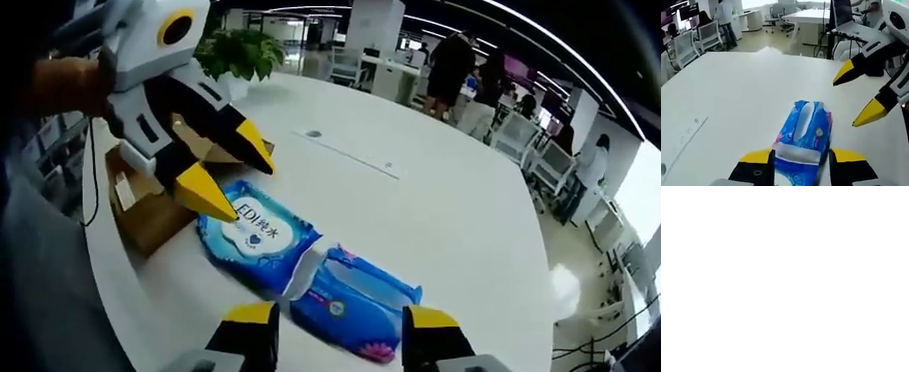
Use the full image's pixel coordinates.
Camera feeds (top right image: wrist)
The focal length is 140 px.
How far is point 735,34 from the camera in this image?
3580mm

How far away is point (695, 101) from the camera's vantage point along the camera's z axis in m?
0.442

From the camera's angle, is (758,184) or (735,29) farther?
(735,29)

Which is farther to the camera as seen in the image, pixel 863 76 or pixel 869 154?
pixel 863 76

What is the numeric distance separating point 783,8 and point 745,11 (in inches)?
66.20

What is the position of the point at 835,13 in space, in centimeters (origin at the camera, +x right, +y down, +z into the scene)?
(22.4, -37.3, 52.2)

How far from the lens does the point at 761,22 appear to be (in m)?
4.343

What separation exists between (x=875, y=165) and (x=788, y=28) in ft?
14.235

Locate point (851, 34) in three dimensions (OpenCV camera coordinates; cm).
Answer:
(30.2, -27.7, 53.4)

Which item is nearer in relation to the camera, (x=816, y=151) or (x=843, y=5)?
(x=816, y=151)

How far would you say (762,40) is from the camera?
11.245 ft

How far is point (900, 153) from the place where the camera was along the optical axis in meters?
0.203

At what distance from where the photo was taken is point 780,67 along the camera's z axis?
552 millimetres

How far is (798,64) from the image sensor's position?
0.556m

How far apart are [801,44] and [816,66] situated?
2.464m

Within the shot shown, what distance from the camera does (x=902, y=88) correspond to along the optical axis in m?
0.112

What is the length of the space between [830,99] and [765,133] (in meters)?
0.202
